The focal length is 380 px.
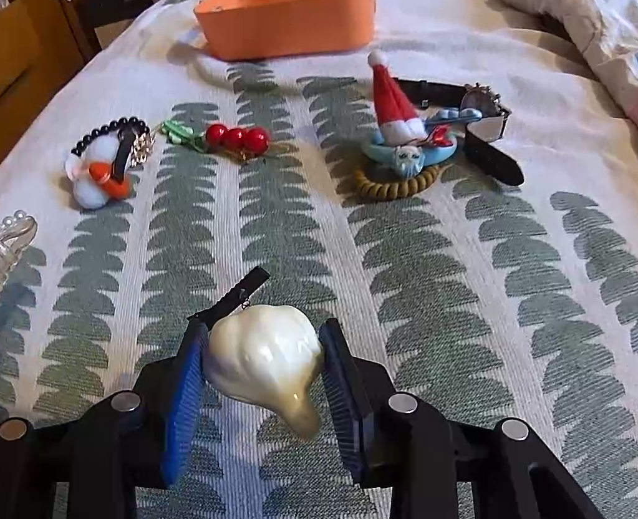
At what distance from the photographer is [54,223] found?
235 millimetres

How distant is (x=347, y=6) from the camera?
30.7 centimetres

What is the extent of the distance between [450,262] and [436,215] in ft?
0.10

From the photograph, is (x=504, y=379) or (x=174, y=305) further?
(x=174, y=305)

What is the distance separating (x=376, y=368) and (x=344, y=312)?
0.284 feet

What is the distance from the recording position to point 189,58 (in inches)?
14.89

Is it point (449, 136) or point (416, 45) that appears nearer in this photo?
point (449, 136)

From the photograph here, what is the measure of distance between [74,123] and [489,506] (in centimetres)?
42.0

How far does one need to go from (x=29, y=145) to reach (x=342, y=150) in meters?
0.33

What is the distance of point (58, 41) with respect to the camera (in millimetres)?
1067

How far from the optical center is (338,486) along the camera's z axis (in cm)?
13.6

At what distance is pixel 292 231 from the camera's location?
0.719 feet

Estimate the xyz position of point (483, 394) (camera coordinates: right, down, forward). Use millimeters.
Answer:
(69, 56, 143)

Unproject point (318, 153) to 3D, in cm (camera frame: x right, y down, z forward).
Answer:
(0.0, -7.5, 26.6)

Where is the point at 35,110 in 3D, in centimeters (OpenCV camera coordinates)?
(-86.6, -45.7, 89.2)

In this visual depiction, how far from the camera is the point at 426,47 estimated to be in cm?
34.7

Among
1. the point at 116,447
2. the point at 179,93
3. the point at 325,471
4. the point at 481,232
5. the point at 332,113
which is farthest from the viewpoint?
the point at 179,93

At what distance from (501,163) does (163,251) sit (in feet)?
0.69

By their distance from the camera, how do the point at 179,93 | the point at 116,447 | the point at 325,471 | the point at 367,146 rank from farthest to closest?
the point at 179,93
the point at 367,146
the point at 325,471
the point at 116,447

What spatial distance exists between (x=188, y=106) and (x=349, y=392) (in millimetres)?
320

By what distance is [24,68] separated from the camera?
0.77 metres

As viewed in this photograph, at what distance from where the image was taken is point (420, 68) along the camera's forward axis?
32.4cm

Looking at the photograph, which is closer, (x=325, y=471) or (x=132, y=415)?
(x=132, y=415)
